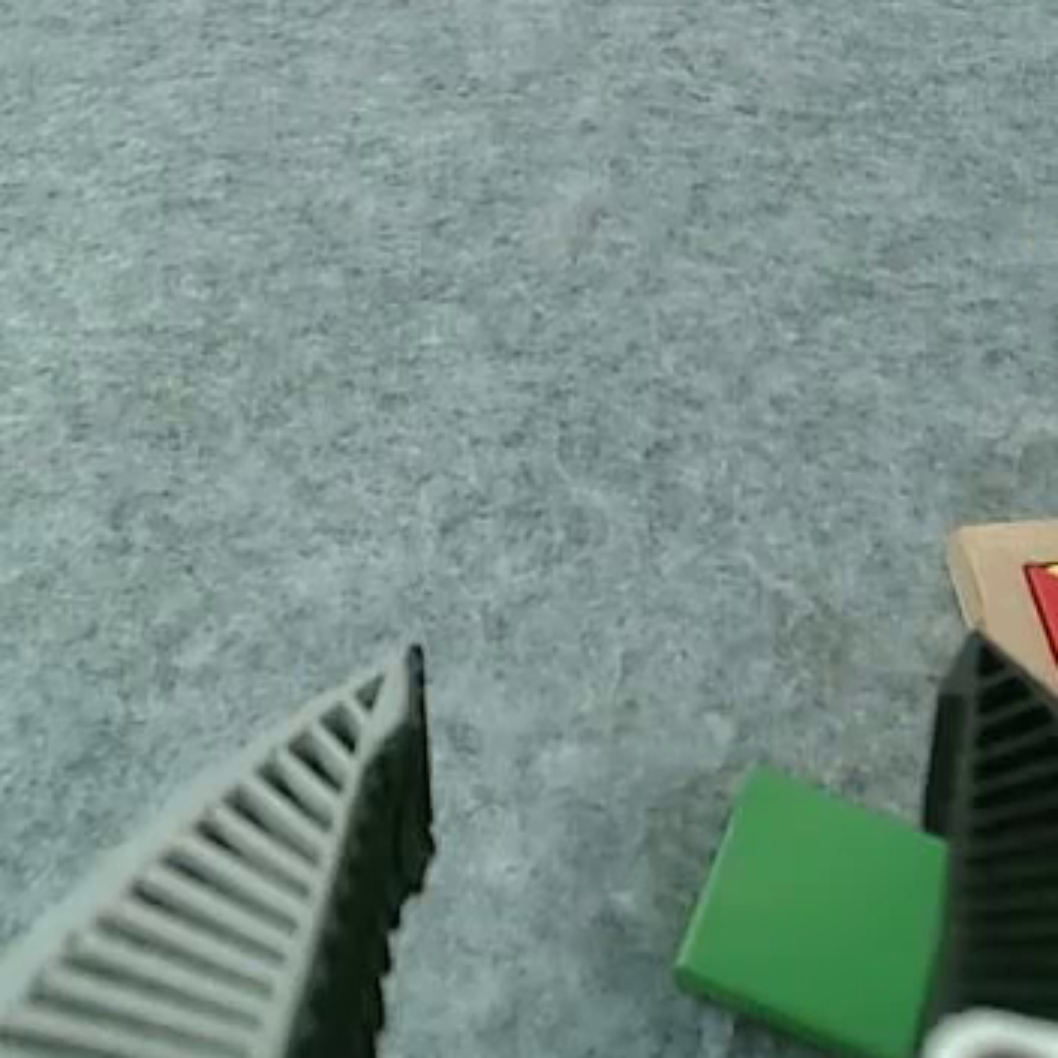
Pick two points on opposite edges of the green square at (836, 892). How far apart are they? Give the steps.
True size ≈ 3.3 cm
Edges: (783, 1033), (868, 811)
Size in the image = √((868 − 783)² + (1033 − 811)²) = 238 px
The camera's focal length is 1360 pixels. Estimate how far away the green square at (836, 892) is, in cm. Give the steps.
Distance = focal length × true size / size in the image = 1360 × 3.3 / 238 = 18.9 cm
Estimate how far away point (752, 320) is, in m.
0.26
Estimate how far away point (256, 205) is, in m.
0.28
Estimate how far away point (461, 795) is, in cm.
19.9
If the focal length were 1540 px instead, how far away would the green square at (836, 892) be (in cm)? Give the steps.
Distance = focal length × true size / size in the image = 1540 × 3.3 / 238 = 21.4 cm
